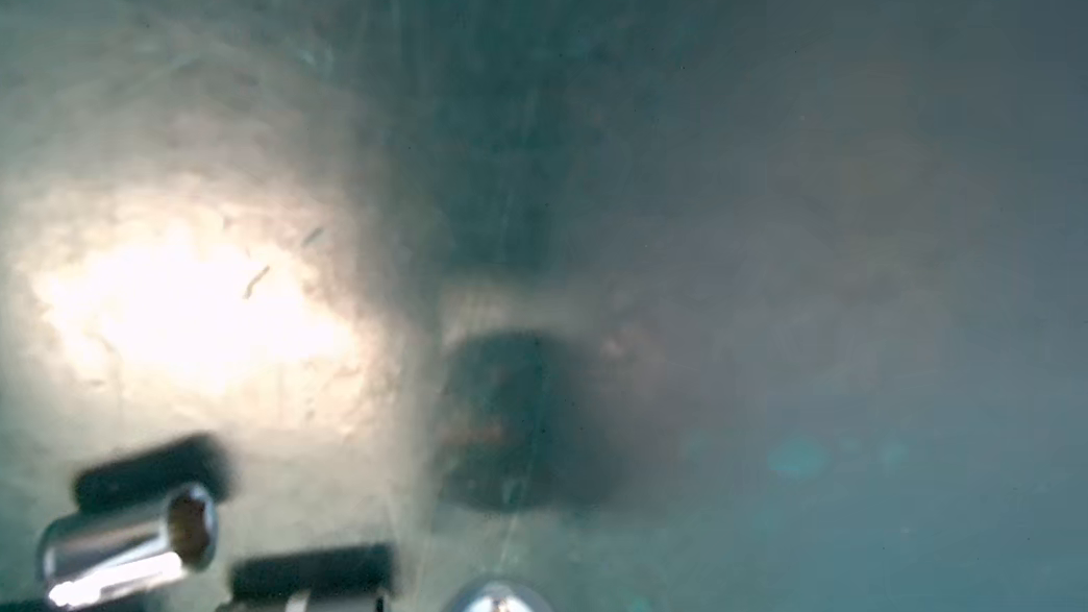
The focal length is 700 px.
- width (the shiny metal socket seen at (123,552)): 1.0 cm
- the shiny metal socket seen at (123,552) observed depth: 8.9 cm
